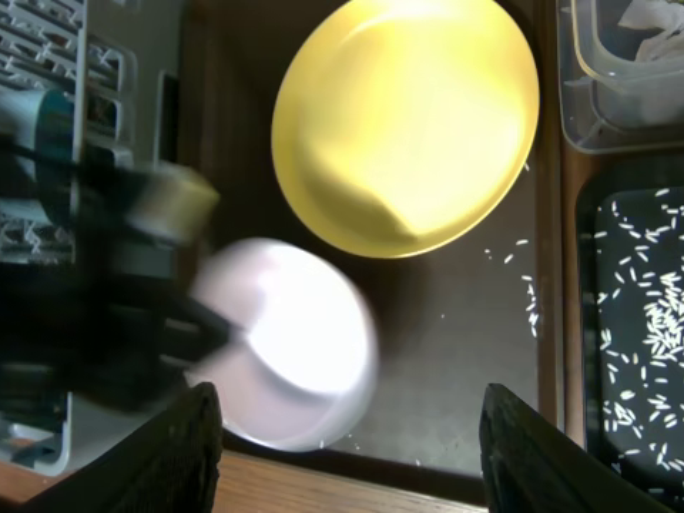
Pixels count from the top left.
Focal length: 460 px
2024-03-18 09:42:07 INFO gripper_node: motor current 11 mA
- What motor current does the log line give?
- 11 mA
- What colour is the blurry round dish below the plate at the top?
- The blurry dish is pale pink.
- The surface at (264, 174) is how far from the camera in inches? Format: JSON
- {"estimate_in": 14.7}
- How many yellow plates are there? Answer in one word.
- One
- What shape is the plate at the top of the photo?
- Round
